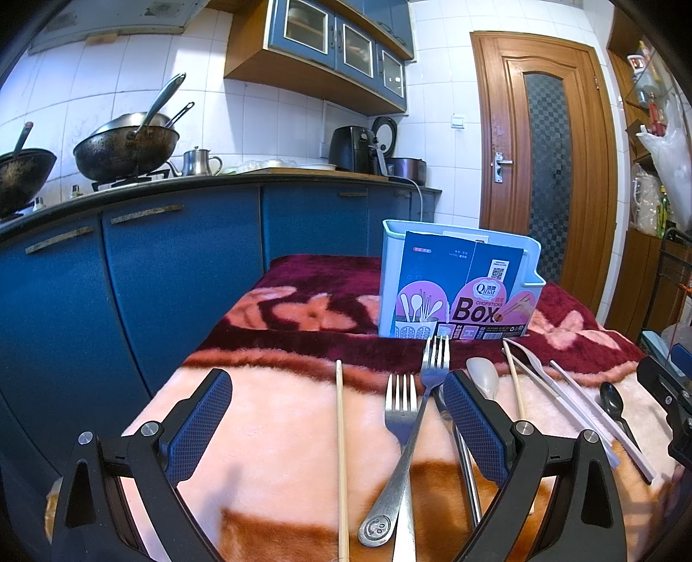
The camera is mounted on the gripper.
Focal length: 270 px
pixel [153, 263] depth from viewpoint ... 17 in
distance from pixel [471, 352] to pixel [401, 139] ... 66 in
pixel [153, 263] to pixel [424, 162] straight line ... 57 in
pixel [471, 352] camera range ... 9 in
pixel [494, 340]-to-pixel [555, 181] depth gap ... 29 in
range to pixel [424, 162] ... 54 in
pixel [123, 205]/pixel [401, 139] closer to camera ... Pixel [123, 205]
